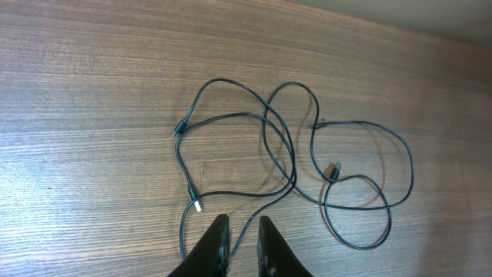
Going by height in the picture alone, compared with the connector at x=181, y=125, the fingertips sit lower.
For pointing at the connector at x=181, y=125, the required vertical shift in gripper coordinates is down.
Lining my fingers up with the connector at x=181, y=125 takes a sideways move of 3.1 inches to the left.
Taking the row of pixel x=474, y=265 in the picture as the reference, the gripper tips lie above it.
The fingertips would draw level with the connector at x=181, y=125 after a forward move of 8.2 inches.
